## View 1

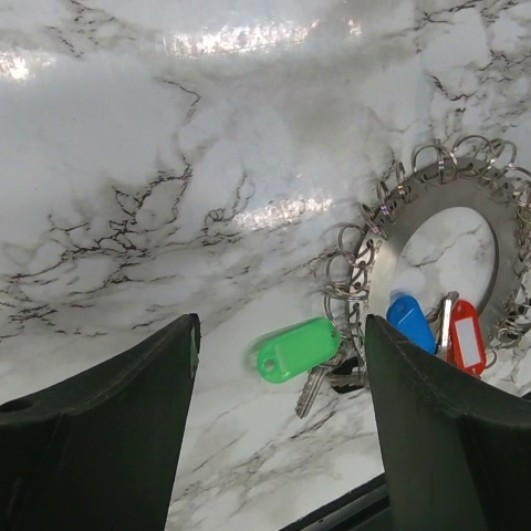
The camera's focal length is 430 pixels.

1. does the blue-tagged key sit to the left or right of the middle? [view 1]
right
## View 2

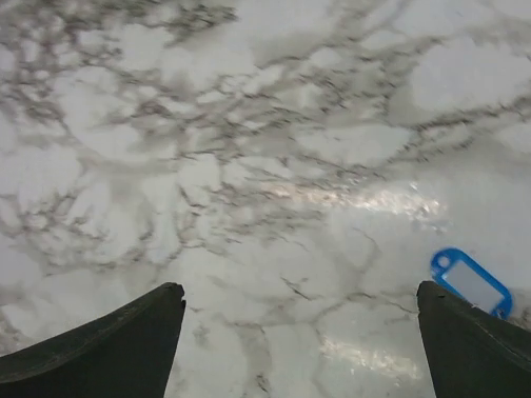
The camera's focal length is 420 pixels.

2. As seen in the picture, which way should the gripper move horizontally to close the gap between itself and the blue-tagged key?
right
